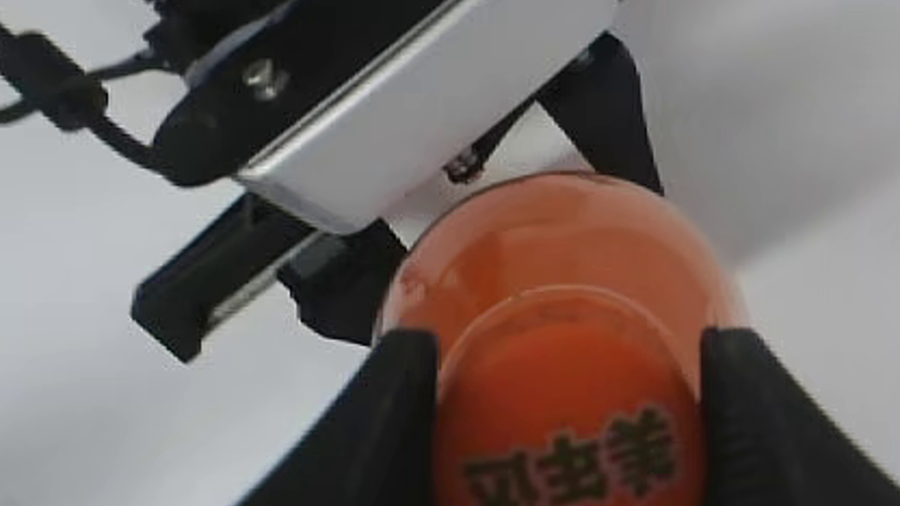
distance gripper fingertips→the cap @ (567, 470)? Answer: I estimate 0.7 inches.
